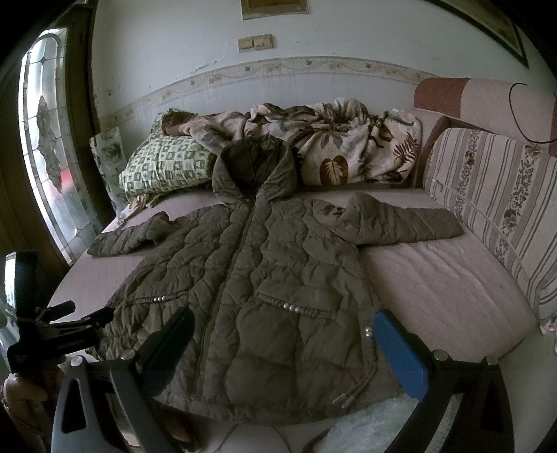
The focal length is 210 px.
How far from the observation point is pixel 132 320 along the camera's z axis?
311 mm

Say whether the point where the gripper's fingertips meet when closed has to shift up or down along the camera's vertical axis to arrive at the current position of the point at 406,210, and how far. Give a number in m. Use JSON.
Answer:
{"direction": "up", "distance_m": 0.139}

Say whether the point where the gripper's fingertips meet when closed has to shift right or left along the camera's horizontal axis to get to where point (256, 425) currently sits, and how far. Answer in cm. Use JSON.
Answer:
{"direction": "left", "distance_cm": 3.4}

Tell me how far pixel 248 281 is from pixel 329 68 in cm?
103.2

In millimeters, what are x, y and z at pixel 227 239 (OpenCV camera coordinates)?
(-134, -12, 523)

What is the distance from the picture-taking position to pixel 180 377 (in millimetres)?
238

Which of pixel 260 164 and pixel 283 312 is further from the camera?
pixel 260 164

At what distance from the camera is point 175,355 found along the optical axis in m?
0.081

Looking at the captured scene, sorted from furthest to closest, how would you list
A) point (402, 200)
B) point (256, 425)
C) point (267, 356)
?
point (402, 200), point (267, 356), point (256, 425)

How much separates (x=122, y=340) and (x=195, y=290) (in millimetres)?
179

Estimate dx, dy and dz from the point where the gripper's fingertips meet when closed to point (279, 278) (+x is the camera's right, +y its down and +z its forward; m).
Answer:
(-0.005, 0.025, 0.258)

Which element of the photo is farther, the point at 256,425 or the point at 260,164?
the point at 260,164

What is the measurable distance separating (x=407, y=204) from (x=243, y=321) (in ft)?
2.176

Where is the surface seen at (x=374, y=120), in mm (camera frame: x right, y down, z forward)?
(413, -553, 775)

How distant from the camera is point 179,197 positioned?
829 millimetres

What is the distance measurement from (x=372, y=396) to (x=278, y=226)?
43.9 cm

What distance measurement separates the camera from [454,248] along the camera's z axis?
17.24 inches

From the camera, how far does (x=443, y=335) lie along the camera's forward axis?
0.266 metres

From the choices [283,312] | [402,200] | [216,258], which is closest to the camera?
[283,312]

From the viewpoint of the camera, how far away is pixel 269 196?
661 millimetres

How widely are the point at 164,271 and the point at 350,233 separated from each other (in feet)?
1.423

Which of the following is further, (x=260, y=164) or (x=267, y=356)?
(x=260, y=164)

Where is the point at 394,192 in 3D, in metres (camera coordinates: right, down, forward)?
(0.440, -0.202, 0.735)

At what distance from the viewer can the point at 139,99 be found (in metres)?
0.833

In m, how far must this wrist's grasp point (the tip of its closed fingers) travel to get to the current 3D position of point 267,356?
0.181

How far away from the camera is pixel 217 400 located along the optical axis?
0.706 ft

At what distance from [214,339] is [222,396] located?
0.092 metres
